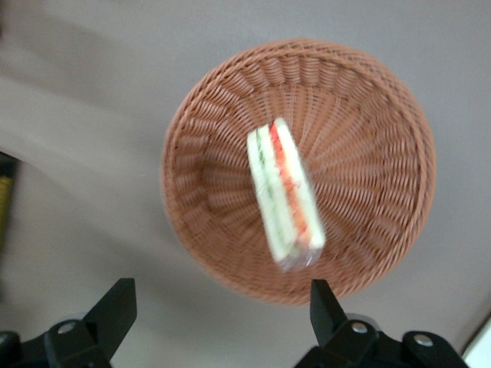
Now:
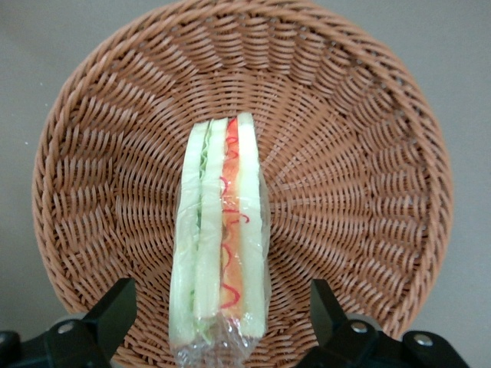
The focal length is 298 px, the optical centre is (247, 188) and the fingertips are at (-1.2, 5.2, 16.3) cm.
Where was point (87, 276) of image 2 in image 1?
[206, 248]
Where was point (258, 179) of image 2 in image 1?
[298, 160]
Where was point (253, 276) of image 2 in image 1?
[310, 217]
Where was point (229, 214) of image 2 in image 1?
[287, 186]
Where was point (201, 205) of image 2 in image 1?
[269, 185]
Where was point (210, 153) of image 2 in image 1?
[264, 151]
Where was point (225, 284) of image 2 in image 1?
[295, 224]
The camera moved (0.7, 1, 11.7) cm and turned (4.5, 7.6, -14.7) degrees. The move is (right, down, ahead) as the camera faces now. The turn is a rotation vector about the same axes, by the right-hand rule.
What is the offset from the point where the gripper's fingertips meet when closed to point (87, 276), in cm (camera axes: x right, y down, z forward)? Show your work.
Match in image 1: (206, 248)
Lens distortion: small
Without the rotation = (206, 248) rotated by (-4.5, -7.6, 14.7) degrees = (146, 257)
Shift in x = 146 - 87 = 59 px
Pixels from centre = 146 - 247 = -101 px
Depth = (focal length * move right - pixels from centre * move ahead) / shift = (298 * 0.7 - (-101) * 11.7) / 59 = (208.6 - (-1181.7)) / 59 = 1390.3 / 59 = 23.6 cm
Right of the camera ≈ -12.8 cm
Down from the camera ≈ 7.1 cm
From the fingertips = (right, down, depth) - fingertips = (-12.8, 7.1, 23.6) - (-1.2, 5.2, 16.3) = (-11.6, 1.9, 7.3) cm
Is that point where the fingertips would close? no
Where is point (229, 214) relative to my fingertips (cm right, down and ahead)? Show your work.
Match in image 1: (287, 186)
Lens distortion: small
Without the rotation = (287, 186) rotated by (-4.5, -7.6, 14.7) degrees = (244, 214)
Shift in x = 244 - 229 = 15 px
Pixels from centre = 244 - 247 = -3 px
Depth = (focal length * move right - pixels from centre * move ahead) / shift = (298 * 0.7 - (-3) * 11.7) / 15 = (208.6 - (-35.1)) / 15 = 243.7 / 15 = 16.2 cm
Right of the camera = (x - centre x) * depth / focal length = (229 - 247) * 16.2 / 298 = -1.0 cm
Down from the camera = (y - centre y) * depth / focal length = (214 - 188) * 16.2 / 298 = 1.4 cm
From the fingertips = (right, down, depth) - fingertips = (-1.0, 1.4, 16.2) - (-1.2, 5.2, 16.3) = (0.2, -3.8, -0.1) cm
Is that point where the fingertips would close? no
